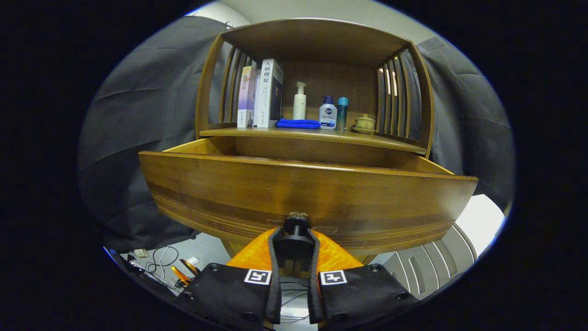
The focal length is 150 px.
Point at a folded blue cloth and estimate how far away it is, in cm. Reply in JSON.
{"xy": [298, 123], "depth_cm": 43.7}
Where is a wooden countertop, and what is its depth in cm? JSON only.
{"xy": [390, 142], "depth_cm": 26.6}
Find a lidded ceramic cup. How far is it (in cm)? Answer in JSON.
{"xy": [365, 122], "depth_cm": 46.7}
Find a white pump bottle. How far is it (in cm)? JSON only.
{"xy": [299, 102], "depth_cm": 46.5}
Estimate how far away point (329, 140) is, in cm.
26.6
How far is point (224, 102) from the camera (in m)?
0.369
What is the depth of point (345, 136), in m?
0.270
